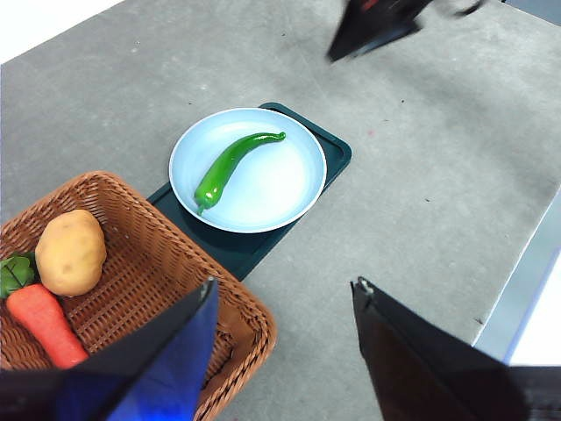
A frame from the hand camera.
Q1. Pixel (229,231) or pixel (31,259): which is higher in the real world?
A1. The one that's higher is pixel (31,259).

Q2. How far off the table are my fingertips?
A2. The fingertips are 31 cm off the table.

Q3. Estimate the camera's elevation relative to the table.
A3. The lens's height over the table is 43 cm.

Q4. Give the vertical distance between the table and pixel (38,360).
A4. Pixel (38,360) is 4 cm above the table.

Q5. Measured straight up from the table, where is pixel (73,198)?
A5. Pixel (73,198) is 5 cm above the table.

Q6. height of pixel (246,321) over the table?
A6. Pixel (246,321) is 5 cm above the table.

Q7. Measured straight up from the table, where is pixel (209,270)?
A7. Measured up from the table, pixel (209,270) is at 6 cm.

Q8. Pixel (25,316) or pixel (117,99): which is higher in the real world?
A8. Of pixel (25,316) and pixel (117,99), pixel (25,316) is higher.

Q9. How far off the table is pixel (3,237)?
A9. Pixel (3,237) is 6 cm above the table.

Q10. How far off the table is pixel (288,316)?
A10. Relative to the table, the height of pixel (288,316) is 0 cm.

